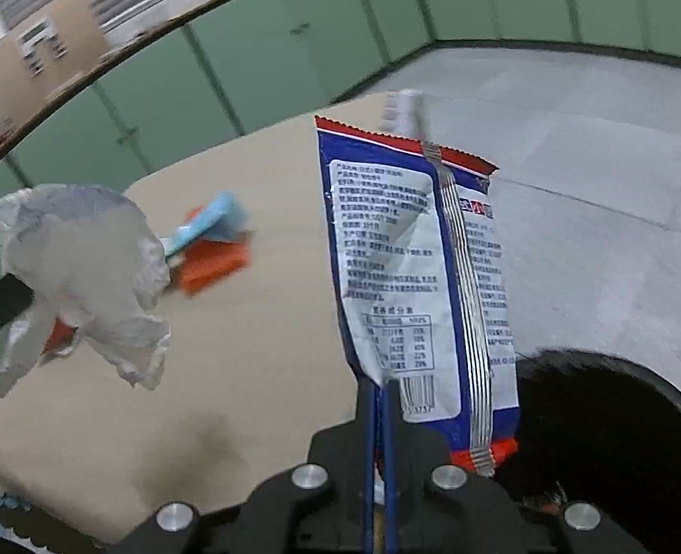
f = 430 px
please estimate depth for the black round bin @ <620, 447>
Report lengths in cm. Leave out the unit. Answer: 39.2
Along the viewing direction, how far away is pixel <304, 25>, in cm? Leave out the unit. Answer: 176.0
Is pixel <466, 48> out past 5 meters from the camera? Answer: No
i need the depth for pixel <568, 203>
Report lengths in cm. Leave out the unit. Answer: 98.2
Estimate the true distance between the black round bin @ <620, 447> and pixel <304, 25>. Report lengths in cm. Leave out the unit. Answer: 200.1
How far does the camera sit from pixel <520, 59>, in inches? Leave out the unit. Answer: 69.6
